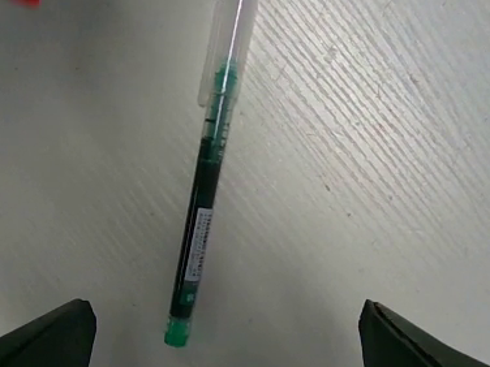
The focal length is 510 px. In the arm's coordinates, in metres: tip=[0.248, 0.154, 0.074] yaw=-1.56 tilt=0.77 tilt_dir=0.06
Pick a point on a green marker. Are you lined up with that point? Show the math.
Green marker: at (235, 14)
Spot straight below the gripper: (240, 280)
Error right in the image ≈ -0.002 m
Error up in the image ≈ 0.104 m
Image right, in the arm's axes = (cos(yaw), sin(yaw)) = (cos(-1.56), sin(-1.56)) = (0.011, -1.000)
Image up, in the arm's axes = (-sin(yaw), cos(yaw)) = (1.000, 0.011)
Move = error right × image right + error up × image up = -0.002 × (0.011, -1.000) + 0.104 × (1.000, 0.011) = (0.104, 0.003) m
Goal = tip + move = (0.248, 0.154) + (0.104, 0.003) = (0.352, 0.157) m
Length of the move = √(0.104² + 0.003²) = 0.104 m
Lined up (within 0.02 m)? 0.104 ≥ 0.02, so no
